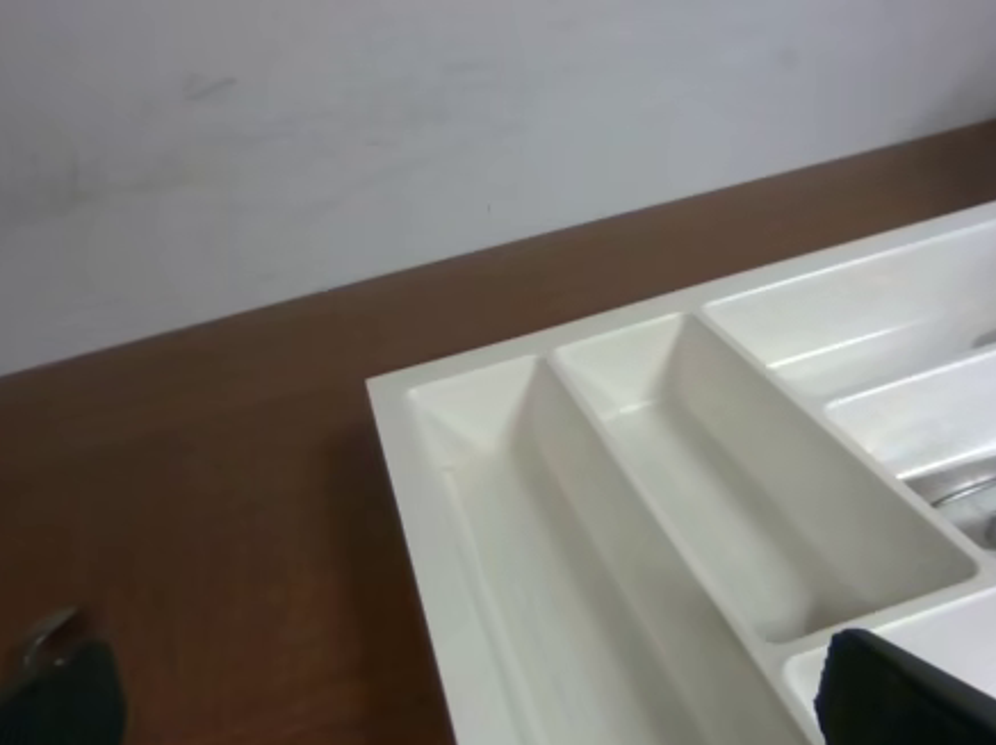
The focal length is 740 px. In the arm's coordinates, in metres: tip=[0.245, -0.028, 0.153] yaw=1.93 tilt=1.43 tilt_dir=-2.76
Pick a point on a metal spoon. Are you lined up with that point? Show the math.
Metal spoon: pixel (962, 479)
Spot straight below the gripper: below the image
Gap right in the image: about 0.186 m
Gap up in the image: about 0.188 m
Image right, in the arm's axes = (cos(yaw), sin(yaw)) = (cos(1.93), sin(1.93)) = (-0.352, 0.936)
Image up, in the arm's axes = (-sin(yaw), cos(yaw)) = (-0.936, -0.352)
Move = gap right * image right + gap up * image up = 0.186 * (-0.352, 0.936) + 0.188 * (-0.936, -0.352) = (-0.241, 0.108) m
Target = tip + move = (0.245, -0.028) + (-0.241, 0.108) = (0.004, 0.080) m
Distance to move = sqrt((-0.241)^2 + 0.108^2) = 0.264 m
Lined up (within 0.02 m)? 0.264 >= 0.02, so no
